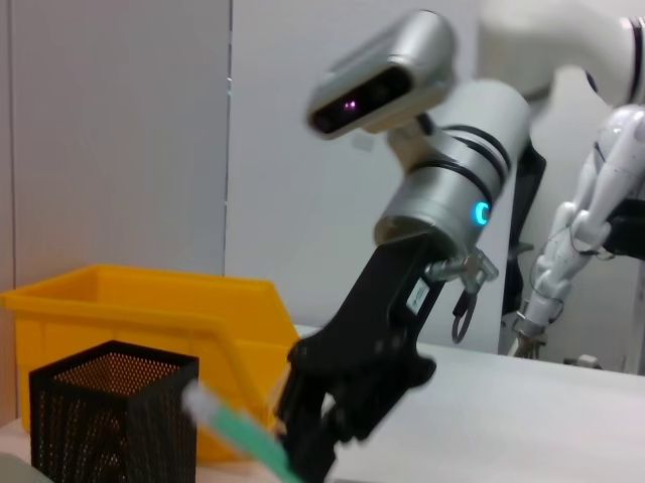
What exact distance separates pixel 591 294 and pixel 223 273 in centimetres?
215.7

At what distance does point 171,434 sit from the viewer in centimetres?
37.7

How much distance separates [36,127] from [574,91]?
2.464 metres

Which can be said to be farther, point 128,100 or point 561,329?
point 561,329

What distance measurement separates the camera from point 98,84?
0.602 m

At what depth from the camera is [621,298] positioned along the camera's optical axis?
8.502 feet

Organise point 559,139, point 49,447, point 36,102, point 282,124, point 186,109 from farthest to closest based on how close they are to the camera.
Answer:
point 559,139
point 282,124
point 186,109
point 36,102
point 49,447

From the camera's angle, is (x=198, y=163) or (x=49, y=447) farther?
(x=198, y=163)

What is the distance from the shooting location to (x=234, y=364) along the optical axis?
45.8cm

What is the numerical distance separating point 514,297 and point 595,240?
0.609 m

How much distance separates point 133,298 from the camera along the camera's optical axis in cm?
60.0

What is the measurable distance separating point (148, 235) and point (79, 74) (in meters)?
0.202

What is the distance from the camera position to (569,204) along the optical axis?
2122 mm

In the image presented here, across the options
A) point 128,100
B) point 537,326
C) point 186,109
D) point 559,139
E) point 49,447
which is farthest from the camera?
point 559,139

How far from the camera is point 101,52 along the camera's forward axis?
60.4 centimetres

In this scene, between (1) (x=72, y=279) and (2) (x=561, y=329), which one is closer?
(1) (x=72, y=279)

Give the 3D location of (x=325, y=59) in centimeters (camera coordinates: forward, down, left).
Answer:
(84.7, -25.4, -1.3)

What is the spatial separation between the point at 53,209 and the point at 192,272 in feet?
0.927

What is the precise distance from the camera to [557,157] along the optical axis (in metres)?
2.613

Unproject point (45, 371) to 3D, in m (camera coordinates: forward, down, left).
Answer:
(0.369, 0.076, 0.160)

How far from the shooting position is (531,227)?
2.669 metres

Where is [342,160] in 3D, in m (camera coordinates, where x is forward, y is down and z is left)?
(0.859, -0.117, -0.037)

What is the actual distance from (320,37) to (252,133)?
0.162m
